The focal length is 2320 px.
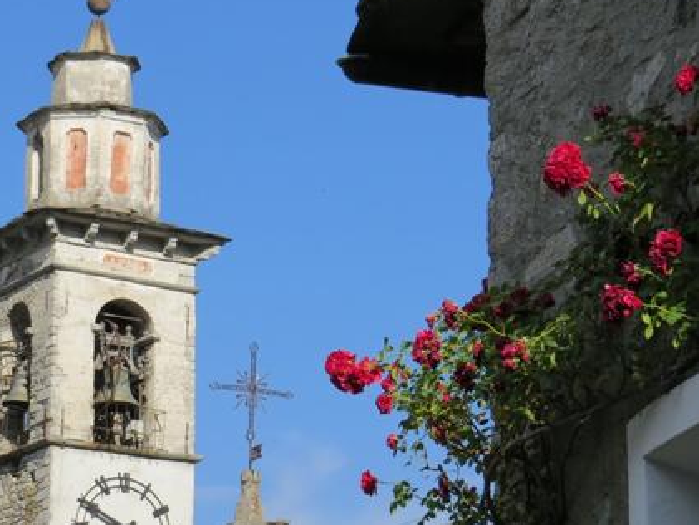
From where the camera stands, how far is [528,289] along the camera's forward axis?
499cm

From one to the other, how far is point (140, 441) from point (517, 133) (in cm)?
3049

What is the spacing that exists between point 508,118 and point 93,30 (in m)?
33.9

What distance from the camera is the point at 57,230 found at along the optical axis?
117 feet

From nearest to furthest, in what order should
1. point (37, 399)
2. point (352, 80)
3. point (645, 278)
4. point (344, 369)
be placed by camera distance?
point (645, 278) → point (344, 369) → point (352, 80) → point (37, 399)

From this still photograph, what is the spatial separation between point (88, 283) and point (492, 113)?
99.4ft

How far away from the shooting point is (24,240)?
1437 inches

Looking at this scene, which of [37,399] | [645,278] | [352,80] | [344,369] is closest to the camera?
[645,278]

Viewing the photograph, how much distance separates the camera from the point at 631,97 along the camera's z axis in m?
4.84

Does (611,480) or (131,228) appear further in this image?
(131,228)

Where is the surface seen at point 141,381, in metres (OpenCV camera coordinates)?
(-3.18, 1.82, 35.55)

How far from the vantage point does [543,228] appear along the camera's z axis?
17.1ft

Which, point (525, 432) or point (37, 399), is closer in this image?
point (525, 432)

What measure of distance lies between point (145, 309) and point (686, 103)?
31.6 meters

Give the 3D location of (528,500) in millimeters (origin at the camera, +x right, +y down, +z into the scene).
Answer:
(376, 499, 4868)

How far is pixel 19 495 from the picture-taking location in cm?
3542

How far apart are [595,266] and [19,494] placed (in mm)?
31533

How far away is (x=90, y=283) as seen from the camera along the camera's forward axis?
117 ft

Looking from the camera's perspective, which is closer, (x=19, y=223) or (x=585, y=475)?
(x=585, y=475)

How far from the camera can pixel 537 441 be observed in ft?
15.9

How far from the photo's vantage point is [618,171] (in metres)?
4.54

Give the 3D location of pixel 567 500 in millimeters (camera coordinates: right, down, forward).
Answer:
(450, 493, 4803)

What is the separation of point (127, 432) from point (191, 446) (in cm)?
105
